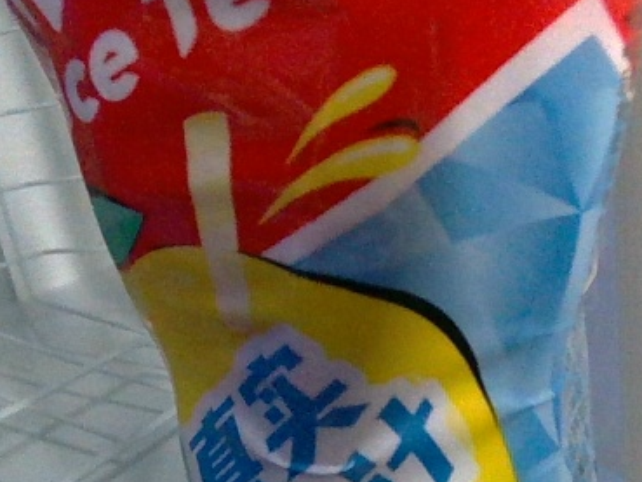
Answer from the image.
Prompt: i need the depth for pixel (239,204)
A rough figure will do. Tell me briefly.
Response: 60 millimeters.

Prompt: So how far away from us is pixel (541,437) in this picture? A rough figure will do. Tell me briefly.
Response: 63 millimeters, roughly.

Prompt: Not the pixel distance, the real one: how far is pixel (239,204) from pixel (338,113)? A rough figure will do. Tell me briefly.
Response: 12 millimeters or so.

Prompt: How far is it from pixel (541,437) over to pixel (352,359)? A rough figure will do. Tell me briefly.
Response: Estimated: 20 millimeters.

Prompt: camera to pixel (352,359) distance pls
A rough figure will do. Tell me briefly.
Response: Roughly 60 millimeters from the viewpoint.

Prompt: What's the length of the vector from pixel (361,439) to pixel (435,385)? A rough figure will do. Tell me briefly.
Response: ~8 millimeters

